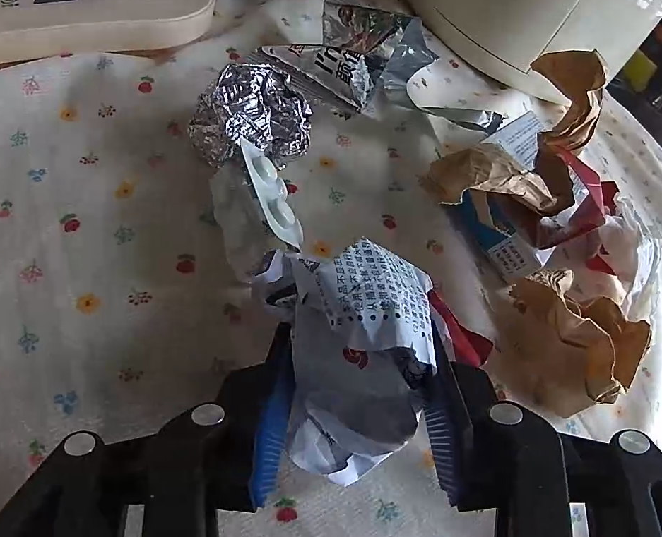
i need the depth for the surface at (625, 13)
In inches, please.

9in

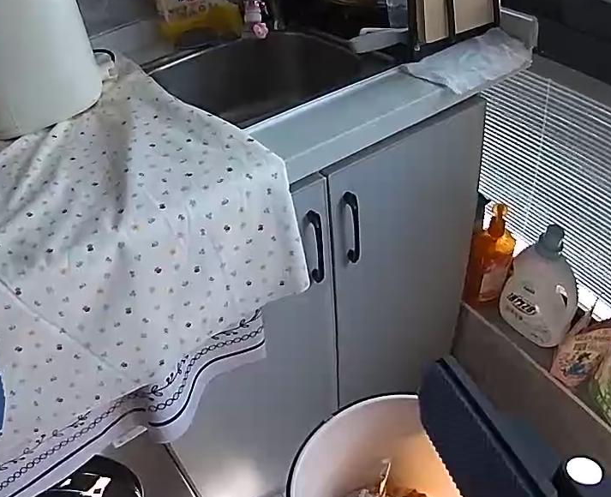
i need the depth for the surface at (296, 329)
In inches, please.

32in

